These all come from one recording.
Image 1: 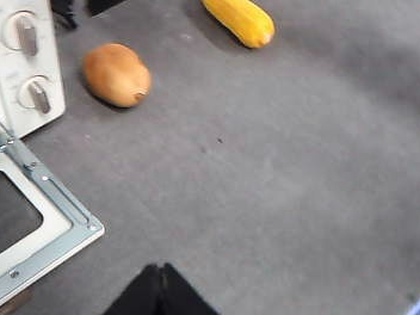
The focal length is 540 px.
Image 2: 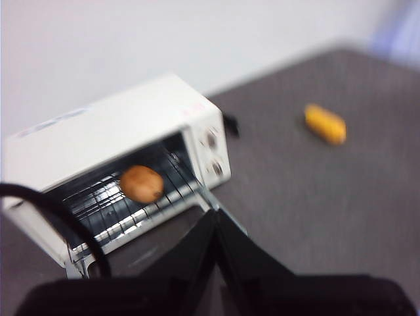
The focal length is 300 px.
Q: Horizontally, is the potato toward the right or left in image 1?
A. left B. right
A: A
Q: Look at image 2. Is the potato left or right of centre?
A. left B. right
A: A
